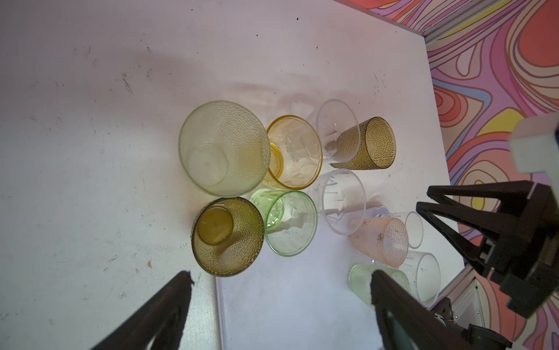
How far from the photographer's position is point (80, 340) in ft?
0.627

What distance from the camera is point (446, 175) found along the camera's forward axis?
0.632 metres

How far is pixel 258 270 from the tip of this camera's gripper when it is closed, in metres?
0.212

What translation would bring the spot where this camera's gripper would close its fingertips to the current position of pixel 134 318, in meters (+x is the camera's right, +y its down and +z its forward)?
(-0.049, -0.005, -0.030)

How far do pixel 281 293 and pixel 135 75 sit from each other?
1.114 feet

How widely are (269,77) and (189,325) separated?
0.347 metres

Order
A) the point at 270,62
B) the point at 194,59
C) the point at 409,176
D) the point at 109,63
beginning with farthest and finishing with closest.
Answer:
1. the point at 409,176
2. the point at 270,62
3. the point at 194,59
4. the point at 109,63

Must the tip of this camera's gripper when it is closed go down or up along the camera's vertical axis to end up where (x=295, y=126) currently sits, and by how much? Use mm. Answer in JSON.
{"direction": "up", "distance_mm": 105}

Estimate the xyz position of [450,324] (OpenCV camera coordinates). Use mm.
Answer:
(395, 329, 451)

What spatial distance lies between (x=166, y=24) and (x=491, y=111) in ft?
2.779

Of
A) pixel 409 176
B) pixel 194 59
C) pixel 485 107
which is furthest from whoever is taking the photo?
pixel 485 107

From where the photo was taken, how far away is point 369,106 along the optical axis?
451 millimetres

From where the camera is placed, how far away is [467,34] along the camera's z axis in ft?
1.953

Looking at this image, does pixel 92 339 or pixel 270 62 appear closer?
pixel 92 339

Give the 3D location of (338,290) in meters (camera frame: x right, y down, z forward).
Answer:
(0.106, 0.202, 0.358)

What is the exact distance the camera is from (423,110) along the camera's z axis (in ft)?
1.913

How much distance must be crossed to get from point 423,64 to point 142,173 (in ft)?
2.589

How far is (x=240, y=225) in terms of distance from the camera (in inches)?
10.31

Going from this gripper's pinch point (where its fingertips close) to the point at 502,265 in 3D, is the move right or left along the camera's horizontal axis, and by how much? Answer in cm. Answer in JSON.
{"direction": "right", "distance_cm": 19.8}

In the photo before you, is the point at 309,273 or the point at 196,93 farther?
the point at 309,273

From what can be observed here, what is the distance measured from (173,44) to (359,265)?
46.2 cm

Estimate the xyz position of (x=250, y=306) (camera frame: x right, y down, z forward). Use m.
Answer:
(-0.041, 0.177, 0.276)

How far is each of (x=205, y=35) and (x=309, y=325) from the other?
0.447m

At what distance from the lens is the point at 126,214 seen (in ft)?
0.713

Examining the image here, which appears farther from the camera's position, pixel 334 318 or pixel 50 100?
pixel 334 318

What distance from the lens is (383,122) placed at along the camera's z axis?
1.033 ft

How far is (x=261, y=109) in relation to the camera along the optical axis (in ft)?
1.025
